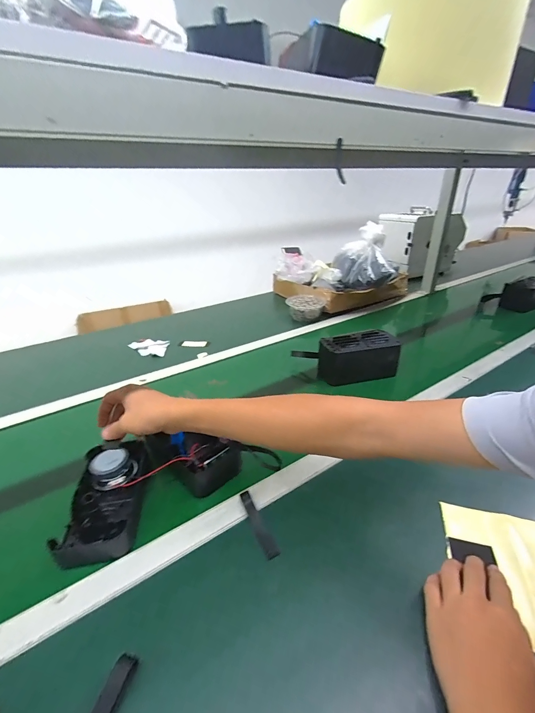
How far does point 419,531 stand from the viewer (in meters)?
0.419

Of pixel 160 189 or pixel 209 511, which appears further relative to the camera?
pixel 160 189

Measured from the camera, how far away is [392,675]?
29.9cm

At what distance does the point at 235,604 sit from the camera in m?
0.348

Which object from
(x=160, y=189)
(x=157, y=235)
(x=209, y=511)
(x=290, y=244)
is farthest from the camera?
(x=290, y=244)

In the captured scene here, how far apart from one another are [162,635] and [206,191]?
2.033 m

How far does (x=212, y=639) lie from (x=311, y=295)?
0.968 m

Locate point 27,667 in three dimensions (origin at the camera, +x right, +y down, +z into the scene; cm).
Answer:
(-23.4, 30.4, 30.7)

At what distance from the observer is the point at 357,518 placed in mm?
442

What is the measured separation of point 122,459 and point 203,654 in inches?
11.03

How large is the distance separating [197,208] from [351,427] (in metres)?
2.045

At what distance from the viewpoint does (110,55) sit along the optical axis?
0.728 ft

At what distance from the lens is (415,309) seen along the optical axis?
127.4cm

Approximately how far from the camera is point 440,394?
68.4cm

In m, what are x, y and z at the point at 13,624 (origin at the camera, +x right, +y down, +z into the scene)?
(-0.273, 0.288, 0.338)

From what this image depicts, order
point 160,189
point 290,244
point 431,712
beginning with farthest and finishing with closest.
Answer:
point 290,244
point 160,189
point 431,712

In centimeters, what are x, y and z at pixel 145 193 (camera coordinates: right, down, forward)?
(-75.5, -100.6, 194.4)

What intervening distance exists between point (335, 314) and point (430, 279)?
0.636 m

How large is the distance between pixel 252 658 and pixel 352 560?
15.4 centimetres

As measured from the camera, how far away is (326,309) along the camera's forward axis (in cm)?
105.8

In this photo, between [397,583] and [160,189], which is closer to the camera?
[397,583]

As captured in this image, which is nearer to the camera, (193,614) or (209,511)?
(193,614)

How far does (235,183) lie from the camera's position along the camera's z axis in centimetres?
179.6
